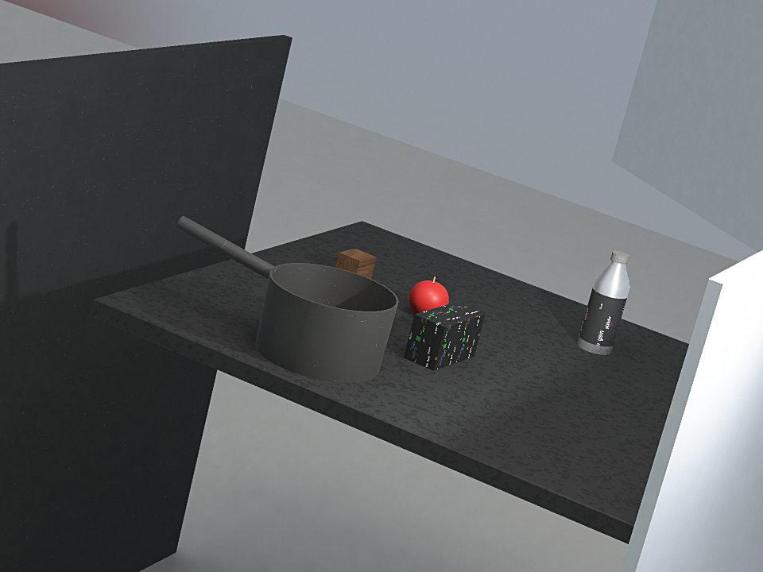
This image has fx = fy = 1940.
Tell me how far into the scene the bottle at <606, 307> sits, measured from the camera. Estimated at 10.8 feet.
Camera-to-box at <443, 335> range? Close to 9.9 feet.
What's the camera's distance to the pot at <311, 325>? That's 9.3 feet.
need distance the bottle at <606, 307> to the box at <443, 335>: That's roughly 1.3 feet.
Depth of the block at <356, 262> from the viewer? The depth is 11.0 feet.
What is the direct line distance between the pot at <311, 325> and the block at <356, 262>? Best guess: 1.7 feet.
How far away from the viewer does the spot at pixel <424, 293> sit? That's 10.6 feet.
